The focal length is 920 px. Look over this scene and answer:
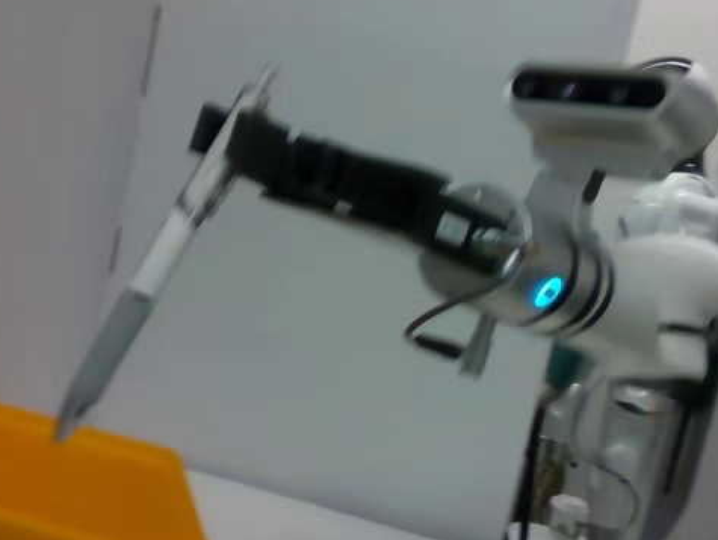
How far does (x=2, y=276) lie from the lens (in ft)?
2.13

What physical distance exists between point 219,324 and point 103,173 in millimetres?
173

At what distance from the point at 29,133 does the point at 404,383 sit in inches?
15.16

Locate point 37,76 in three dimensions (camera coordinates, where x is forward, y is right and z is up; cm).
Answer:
(62.9, -22.2, 13.4)

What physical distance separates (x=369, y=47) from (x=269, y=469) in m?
0.39

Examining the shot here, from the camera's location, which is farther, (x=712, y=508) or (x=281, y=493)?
(x=712, y=508)

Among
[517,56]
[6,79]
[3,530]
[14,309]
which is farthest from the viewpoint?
[517,56]

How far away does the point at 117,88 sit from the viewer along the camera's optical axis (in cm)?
76.9

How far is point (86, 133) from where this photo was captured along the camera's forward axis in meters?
0.73

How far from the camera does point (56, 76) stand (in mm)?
659

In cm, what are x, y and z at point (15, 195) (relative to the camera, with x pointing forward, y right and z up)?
(64.1, -24.2, 5.2)

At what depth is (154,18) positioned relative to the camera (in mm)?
814

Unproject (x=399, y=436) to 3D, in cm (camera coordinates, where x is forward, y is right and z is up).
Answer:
(83.2, 3.7, -15.0)

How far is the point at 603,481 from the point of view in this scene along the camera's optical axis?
1.87 m

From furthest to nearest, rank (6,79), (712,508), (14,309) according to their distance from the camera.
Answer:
(712,508)
(14,309)
(6,79)

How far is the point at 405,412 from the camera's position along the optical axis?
0.83m

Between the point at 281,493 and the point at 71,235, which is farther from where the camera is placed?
the point at 281,493

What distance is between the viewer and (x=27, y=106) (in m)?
0.63

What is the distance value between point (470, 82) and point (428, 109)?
42 mm

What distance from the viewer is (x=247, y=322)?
2.755 feet

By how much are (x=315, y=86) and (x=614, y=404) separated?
126.5 centimetres

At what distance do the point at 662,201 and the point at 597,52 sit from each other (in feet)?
3.91
